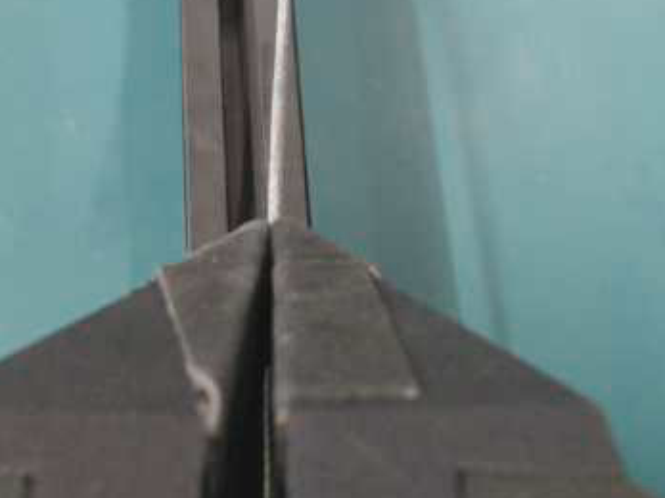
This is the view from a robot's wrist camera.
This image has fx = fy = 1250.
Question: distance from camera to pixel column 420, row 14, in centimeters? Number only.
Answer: 26.0

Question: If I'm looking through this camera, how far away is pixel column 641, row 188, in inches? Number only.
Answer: 9.6

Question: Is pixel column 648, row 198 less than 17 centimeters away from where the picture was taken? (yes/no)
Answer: no

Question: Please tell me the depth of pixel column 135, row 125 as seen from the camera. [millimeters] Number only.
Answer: 246

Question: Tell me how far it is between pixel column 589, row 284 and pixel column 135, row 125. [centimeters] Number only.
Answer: 9.3

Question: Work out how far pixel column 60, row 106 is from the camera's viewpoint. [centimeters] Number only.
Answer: 24.7

